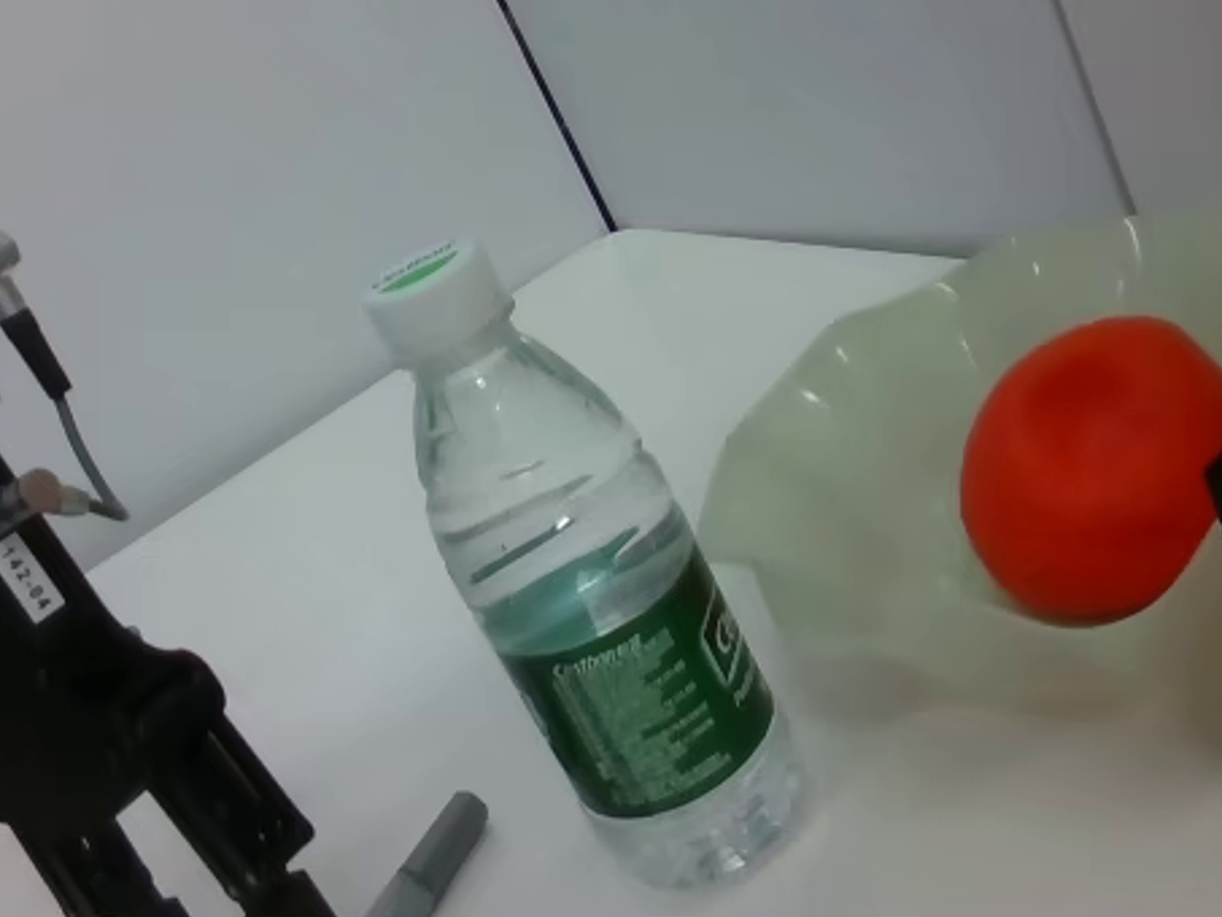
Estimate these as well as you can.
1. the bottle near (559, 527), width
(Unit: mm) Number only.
58
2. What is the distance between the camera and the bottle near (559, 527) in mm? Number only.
395
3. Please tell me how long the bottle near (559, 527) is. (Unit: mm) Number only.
181
